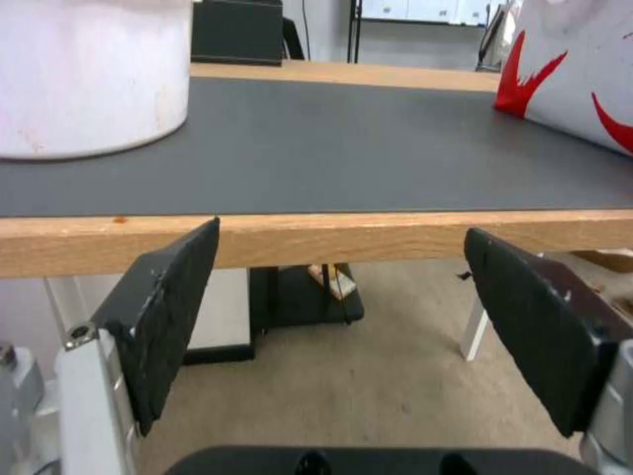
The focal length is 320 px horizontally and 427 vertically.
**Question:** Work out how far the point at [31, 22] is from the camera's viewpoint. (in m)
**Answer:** 0.21 meters.

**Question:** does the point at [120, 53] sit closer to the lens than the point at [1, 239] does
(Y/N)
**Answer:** N.

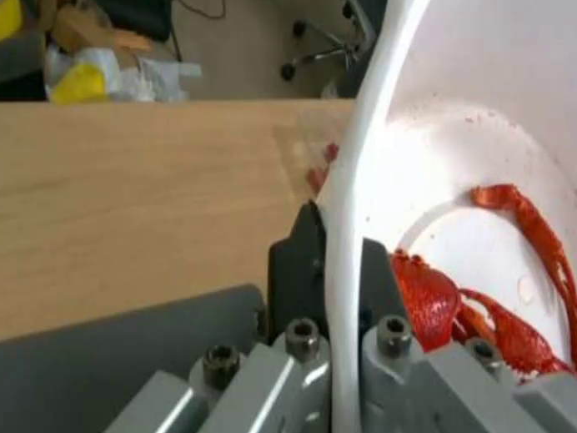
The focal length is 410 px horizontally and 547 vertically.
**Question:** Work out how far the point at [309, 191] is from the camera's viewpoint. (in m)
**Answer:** 0.66 meters.

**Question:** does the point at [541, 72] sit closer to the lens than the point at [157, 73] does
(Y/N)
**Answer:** Y.

